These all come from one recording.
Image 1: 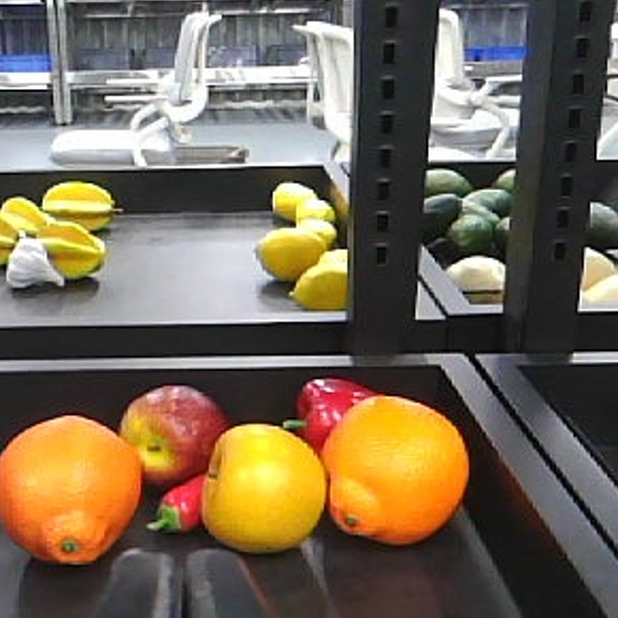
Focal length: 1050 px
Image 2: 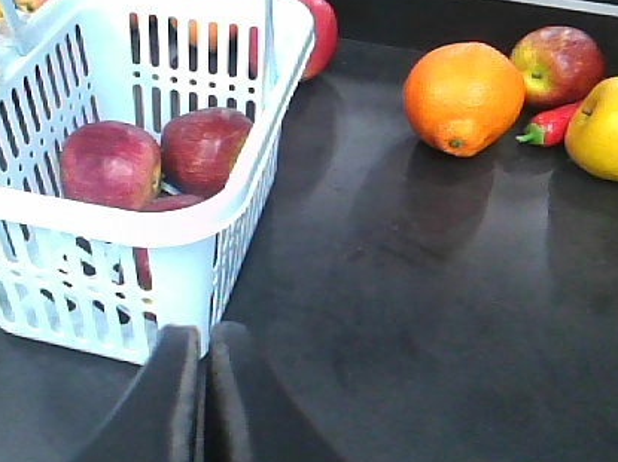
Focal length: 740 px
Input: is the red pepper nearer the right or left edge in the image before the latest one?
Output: Left.
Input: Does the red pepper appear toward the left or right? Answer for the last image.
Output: Right.
